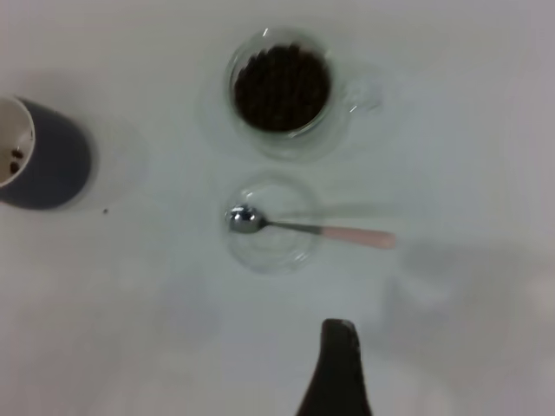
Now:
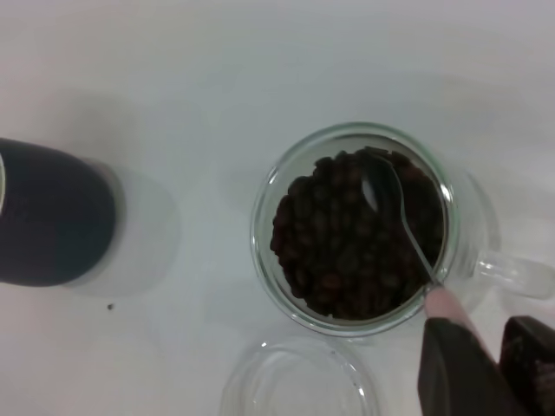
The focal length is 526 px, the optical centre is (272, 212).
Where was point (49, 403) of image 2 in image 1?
[75, 296]
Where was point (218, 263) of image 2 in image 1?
[183, 154]
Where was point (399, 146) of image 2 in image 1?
[295, 34]
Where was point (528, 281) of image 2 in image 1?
[373, 103]
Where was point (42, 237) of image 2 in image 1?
[58, 155]
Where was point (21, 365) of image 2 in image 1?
[37, 281]
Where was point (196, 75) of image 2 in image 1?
[124, 33]
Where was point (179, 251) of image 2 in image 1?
[151, 155]
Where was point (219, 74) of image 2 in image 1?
[143, 29]
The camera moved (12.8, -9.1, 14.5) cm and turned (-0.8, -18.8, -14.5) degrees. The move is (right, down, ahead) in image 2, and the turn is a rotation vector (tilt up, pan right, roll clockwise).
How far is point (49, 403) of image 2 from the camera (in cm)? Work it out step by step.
Match in image 1: (75, 296)
Lens distortion: small
Corrected for the turn = (75, 296) rotated by (0.8, 18.8, 14.5) degrees = (242, 256)
Parallax in x = 242 - 49 = 193 px
Pixels from centre = 242 - 272 = -30 px
Depth = (focal length * move right - pixels from centre * move ahead) / parallax = (526 * 12.8 - (-30) * 14.5) / 193 = (6732.8 - (-435)) / 193 = 7167.8 / 193 = 37.1 cm
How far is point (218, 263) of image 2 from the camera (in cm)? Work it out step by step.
Match in image 1: (183, 154)
Lens distortion: small
Corrected for the turn = (183, 154) rotated by (0.8, 18.8, 14.5) degrees = (374, 148)
Parallax in x = 374 - 218 = 156 px
Pixels from centre = 374 - 272 = 102 px
Depth = (focal length * move right - pixels from centre * move ahead) / parallax = (526 * 12.8 - 102 * 14.5) / 156 = (6732.8 - 1479) / 156 = 5253.8 / 156 = 33.7 cm
